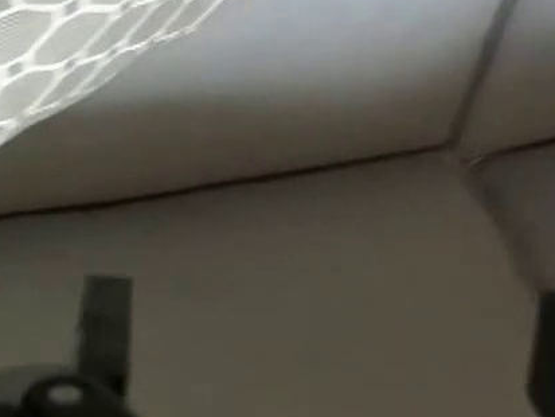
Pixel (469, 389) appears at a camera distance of 35.0 inches.
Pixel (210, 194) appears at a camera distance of 37.4 inches.
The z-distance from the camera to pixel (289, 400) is 32.6 inches.
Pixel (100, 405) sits 4.6 inches from the camera.
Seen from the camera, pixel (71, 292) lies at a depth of 32.8 inches.
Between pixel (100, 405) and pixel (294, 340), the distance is 29.9 inches.
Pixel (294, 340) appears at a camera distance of 34.3 inches.
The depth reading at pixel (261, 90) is 31.1 inches.
